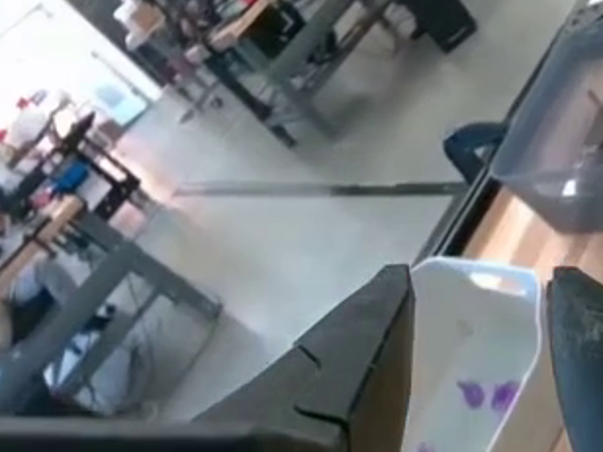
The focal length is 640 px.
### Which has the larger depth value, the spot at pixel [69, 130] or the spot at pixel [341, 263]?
the spot at pixel [69, 130]

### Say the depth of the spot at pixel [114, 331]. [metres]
3.7 meters

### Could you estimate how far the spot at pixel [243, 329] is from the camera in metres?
3.0 meters

